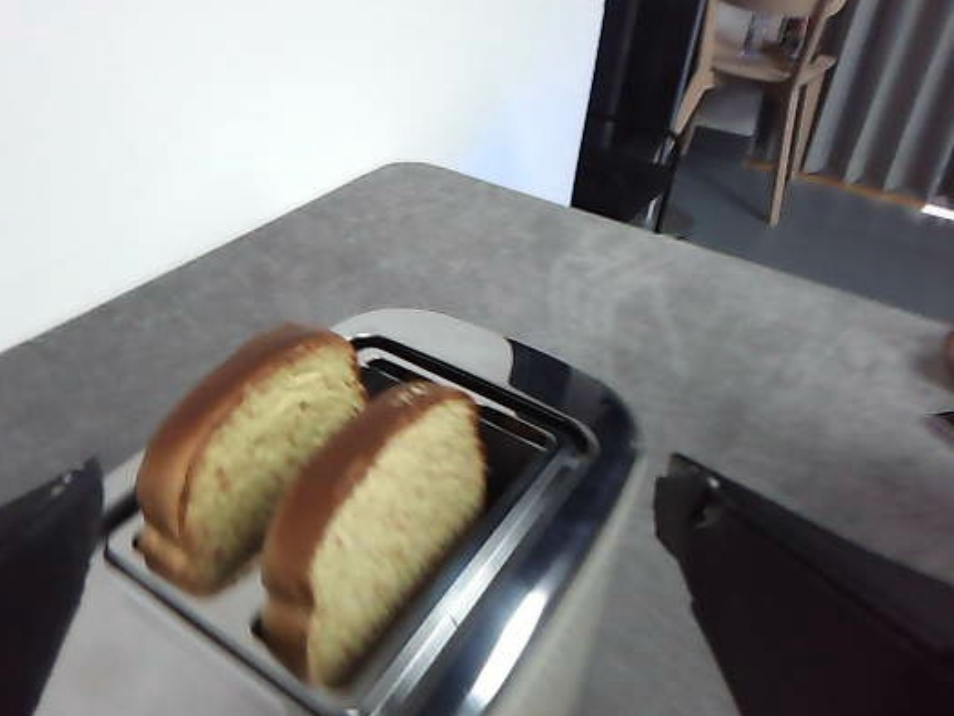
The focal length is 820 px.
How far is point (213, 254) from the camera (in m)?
0.84
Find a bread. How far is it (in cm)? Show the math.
Position in the image: (239, 436)
Endpoints: (150, 567), (323, 331)
Size in the image = √((323 - 150)² + (567 - 331)²) = 293 px
Physical size ≈ 10.1 cm
Distance = focal length × physical size / size in the image = 820 × 10.1 / 293 = 28.3 cm
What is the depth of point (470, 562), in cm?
27.6
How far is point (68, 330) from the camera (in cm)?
70.7
